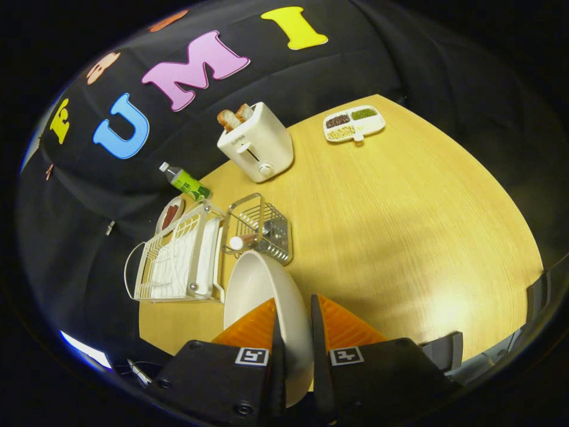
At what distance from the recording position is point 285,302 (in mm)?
106

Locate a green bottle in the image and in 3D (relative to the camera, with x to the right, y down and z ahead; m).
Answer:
[186,181], at (-0.306, -0.115, 0.547)

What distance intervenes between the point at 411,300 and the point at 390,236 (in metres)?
0.104

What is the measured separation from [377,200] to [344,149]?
19.1 centimetres

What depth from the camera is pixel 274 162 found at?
1.452ft

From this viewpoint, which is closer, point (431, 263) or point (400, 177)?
point (431, 263)

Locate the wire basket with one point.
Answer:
[264,228]

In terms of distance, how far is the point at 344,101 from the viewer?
24.63 inches

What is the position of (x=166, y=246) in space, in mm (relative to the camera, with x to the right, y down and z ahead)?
(-435, 131, 610)

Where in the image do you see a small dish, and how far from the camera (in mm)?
(170, 214), 720 mm

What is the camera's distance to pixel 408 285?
0.593 ft

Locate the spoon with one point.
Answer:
(242, 241)

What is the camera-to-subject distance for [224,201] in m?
0.564

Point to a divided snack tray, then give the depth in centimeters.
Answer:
(354, 123), 41.6 centimeters

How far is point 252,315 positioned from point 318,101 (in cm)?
78.6

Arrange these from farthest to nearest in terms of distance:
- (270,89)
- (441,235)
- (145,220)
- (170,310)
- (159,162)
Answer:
(145,220) → (159,162) → (270,89) → (170,310) → (441,235)

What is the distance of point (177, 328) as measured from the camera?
37.9 centimetres

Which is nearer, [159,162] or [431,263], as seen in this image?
[431,263]

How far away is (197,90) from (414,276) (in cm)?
84.4

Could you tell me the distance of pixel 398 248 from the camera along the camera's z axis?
0.216 metres

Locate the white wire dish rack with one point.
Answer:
[178,261]

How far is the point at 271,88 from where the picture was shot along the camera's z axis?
568 mm

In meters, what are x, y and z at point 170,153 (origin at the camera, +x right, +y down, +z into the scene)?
(-0.507, -0.302, 0.711)
